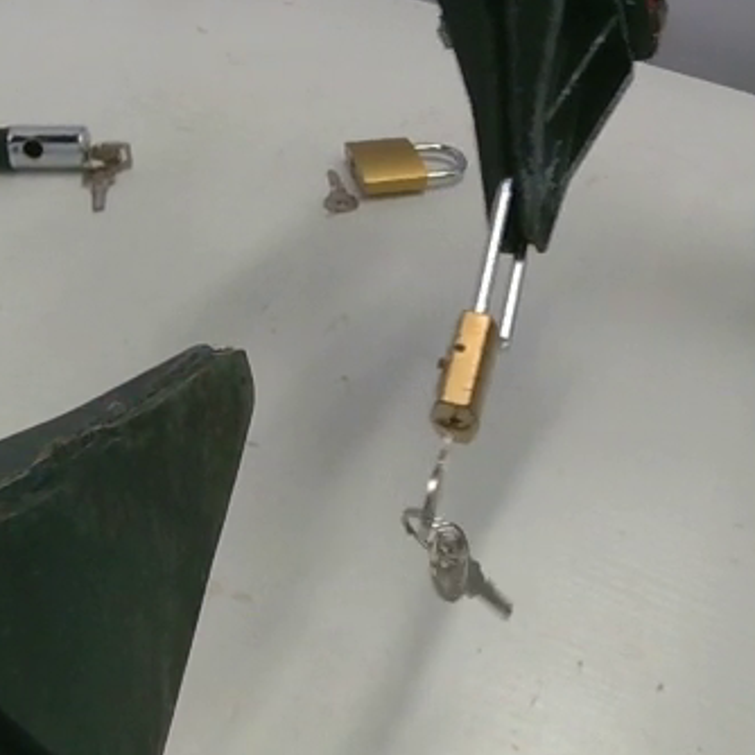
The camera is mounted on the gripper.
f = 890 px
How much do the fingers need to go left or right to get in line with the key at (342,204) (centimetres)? 9.6cm left
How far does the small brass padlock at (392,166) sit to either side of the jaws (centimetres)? 6.9cm left
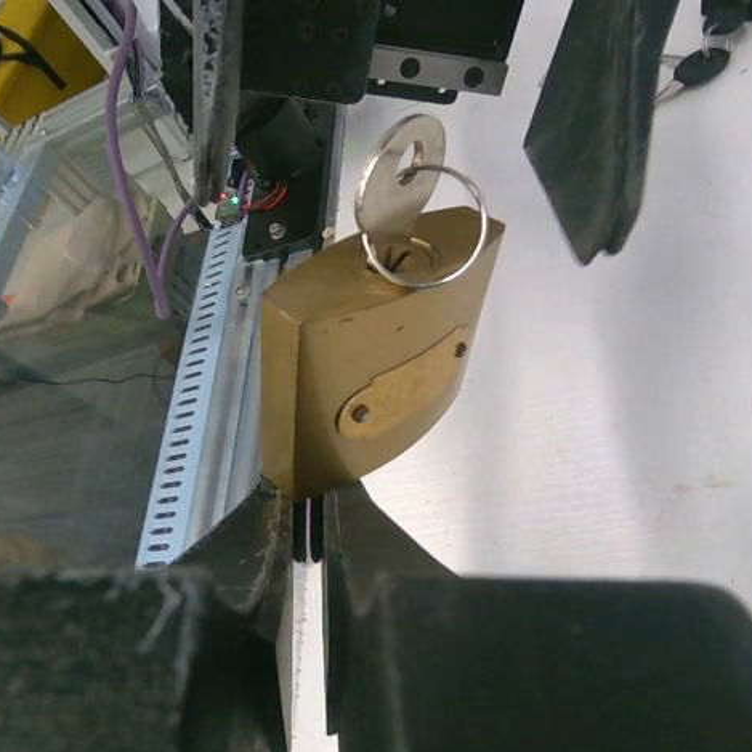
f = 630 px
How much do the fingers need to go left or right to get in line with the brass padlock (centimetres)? 0.9cm right
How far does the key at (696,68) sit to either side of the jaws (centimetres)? 23.5cm right
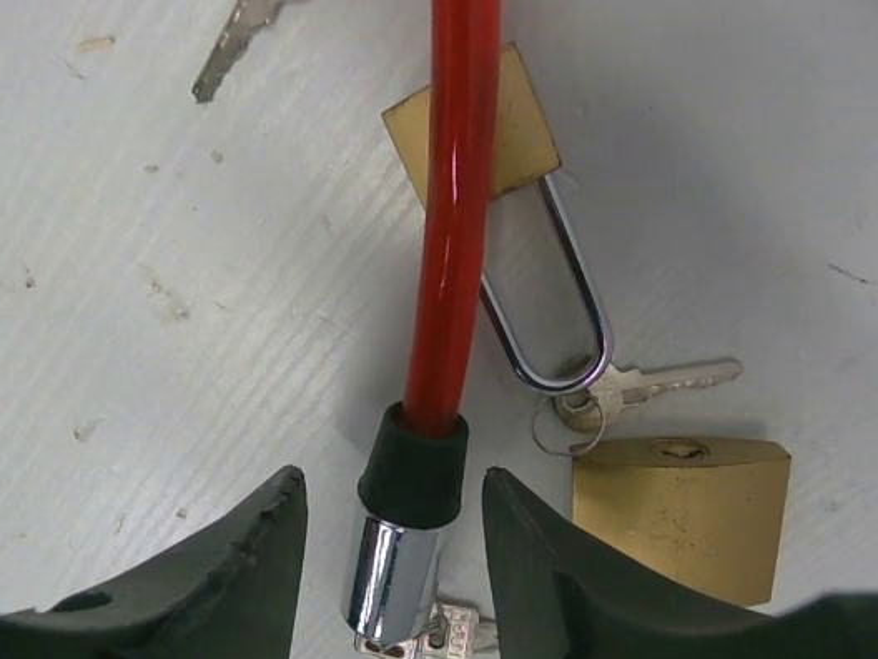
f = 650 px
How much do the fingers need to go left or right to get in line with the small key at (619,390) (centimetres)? 5.3cm right
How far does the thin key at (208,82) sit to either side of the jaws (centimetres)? 4.2cm left
